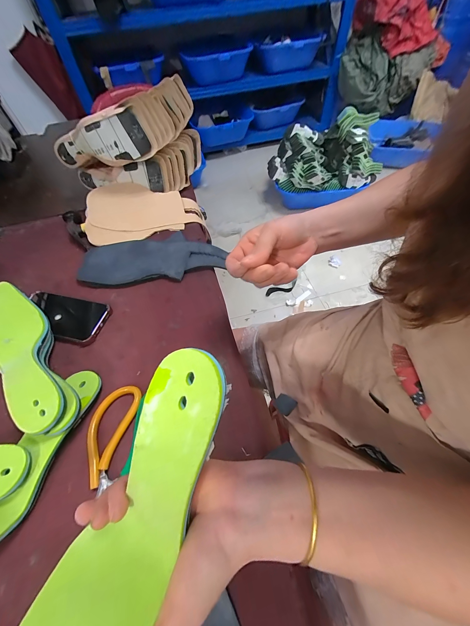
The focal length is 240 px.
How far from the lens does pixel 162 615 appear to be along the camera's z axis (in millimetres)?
150

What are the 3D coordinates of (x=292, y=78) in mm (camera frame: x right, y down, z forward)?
(435, -1775, 1807)

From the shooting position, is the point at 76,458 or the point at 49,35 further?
the point at 49,35

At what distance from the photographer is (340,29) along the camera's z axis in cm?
160.7

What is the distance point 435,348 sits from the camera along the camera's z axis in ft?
0.597

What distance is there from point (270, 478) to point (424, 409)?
0.582ft

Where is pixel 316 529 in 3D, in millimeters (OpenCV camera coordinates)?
(53, 142, 156)

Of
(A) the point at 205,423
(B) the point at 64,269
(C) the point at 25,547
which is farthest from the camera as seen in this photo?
(B) the point at 64,269

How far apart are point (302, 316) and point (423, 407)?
0.243 meters

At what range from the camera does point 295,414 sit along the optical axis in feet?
1.318

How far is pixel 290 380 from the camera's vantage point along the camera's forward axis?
0.416m

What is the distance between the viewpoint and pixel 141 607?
0.515ft

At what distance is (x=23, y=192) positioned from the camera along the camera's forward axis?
63.7cm

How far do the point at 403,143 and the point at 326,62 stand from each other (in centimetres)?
83.1

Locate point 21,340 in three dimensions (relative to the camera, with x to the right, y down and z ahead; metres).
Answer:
(-0.307, 0.040, 0.343)

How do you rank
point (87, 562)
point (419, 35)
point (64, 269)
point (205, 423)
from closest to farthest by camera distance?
point (205, 423)
point (87, 562)
point (64, 269)
point (419, 35)

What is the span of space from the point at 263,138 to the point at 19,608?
2610 millimetres

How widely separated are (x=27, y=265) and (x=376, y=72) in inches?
103.32

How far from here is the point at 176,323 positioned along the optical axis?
1.273ft

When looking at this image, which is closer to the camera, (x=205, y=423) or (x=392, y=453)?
(x=205, y=423)

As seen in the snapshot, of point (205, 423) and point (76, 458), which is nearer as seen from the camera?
point (205, 423)

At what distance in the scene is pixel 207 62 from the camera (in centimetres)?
145.3

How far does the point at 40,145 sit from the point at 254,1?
5.061 feet
